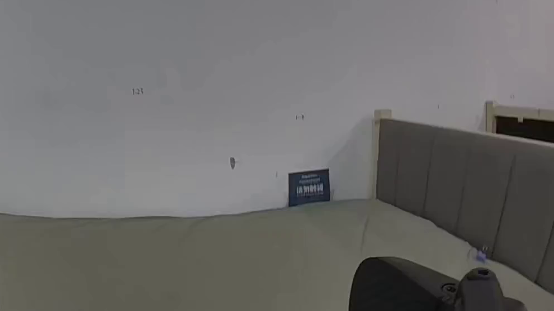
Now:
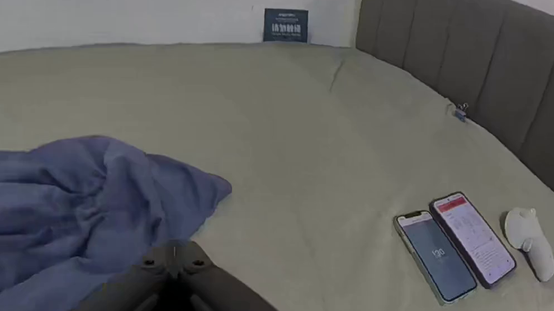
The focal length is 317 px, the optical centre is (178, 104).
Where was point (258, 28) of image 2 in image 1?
[284, 193]
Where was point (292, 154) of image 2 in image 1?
out of view
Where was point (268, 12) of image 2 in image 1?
[291, 176]
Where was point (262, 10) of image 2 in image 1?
[286, 175]
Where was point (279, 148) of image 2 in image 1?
out of view
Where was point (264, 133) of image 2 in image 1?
out of view
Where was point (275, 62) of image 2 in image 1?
[305, 232]
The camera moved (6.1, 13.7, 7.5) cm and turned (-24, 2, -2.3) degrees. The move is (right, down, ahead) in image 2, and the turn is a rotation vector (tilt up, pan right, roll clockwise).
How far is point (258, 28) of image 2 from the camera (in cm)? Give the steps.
Same point in image 1: (284, 193)
Lens distortion: too large to triangulate
Depth ≈ 115.0 cm
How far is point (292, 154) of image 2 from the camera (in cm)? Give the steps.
Same point in image 1: out of view, so can't triangulate
Depth ≈ 48.8 cm
